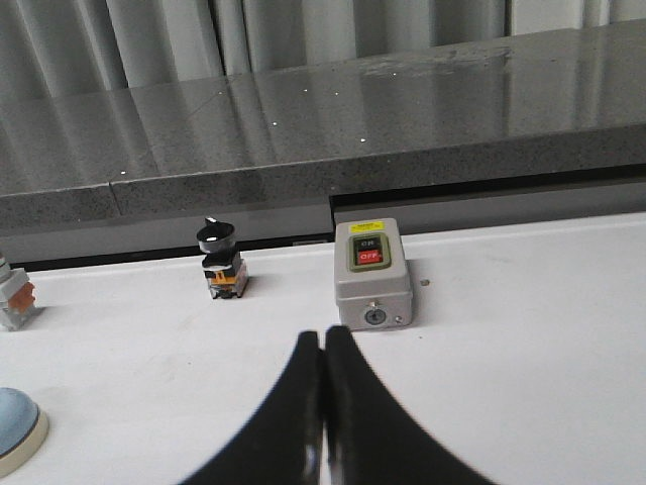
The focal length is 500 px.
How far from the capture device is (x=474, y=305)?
1.323 ft

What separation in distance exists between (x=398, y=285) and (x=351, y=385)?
292mm

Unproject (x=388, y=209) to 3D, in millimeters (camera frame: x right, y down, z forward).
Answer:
(72, -22, 520)

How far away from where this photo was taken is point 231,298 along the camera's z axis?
0.465m

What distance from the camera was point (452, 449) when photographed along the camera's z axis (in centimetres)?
29.1

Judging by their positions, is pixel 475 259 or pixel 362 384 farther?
pixel 475 259

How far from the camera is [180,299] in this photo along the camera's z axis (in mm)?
475

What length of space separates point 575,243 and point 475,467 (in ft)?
0.878

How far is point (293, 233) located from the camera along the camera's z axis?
0.542m

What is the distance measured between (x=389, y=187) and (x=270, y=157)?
12.8cm

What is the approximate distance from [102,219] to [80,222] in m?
0.029

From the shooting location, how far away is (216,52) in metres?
1.064

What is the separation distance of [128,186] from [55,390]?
20.9 cm

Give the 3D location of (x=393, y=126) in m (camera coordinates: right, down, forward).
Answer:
(0.082, -0.116, 0.558)

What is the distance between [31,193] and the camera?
1.719 feet

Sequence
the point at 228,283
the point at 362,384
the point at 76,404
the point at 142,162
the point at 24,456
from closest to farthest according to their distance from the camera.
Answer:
the point at 362,384 → the point at 24,456 → the point at 76,404 → the point at 228,283 → the point at 142,162

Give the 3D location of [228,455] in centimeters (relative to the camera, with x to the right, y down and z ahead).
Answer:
(-1.2, 3.0, 6.7)

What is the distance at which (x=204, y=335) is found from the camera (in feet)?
1.381

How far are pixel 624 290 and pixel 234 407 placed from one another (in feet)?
1.022

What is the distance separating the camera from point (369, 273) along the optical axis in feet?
1.243

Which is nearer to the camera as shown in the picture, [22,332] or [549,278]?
[549,278]

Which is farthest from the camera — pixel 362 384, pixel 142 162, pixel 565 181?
pixel 142 162

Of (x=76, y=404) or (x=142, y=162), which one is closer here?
(x=76, y=404)
